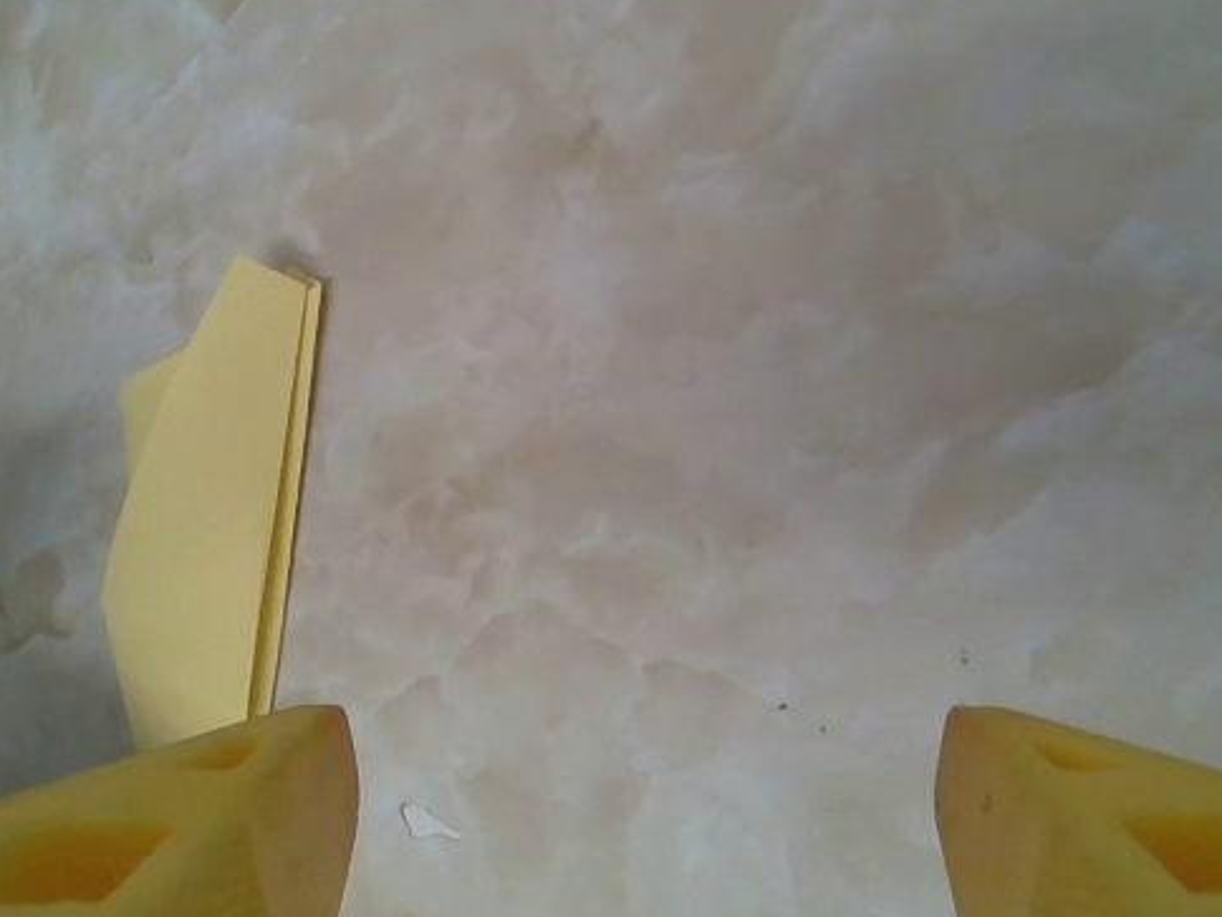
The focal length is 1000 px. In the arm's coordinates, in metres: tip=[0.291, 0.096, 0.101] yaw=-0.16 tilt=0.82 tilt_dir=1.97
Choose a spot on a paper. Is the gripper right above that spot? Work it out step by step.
Paper: at (218, 415)
Going straight down, the gripper lands at: (906, 685)
Error right in the picture: about -0.181 m
Error up in the picture: about 0.063 m
Picture right, in the arm's axes = (cos(yaw), sin(yaw)) = (cos(-0.16), sin(-0.16)) = (0.987, -0.159)
Picture up, in the arm's axes = (-sin(yaw), cos(yaw)) = (0.159, 0.987)
Move = error right * picture right + error up * picture up = -0.181 * (0.987, -0.159) + 0.063 * (0.159, 0.987) = (-0.169, 0.091) m
Goal = tip + move = (0.291, 0.096) + (-0.169, 0.091) = (0.122, 0.187) m
Length of the move = sqrt((-0.169)^2 + 0.091^2) = 0.192 m
Lined up (within 0.02 m)? 0.192 >= 0.02, so no
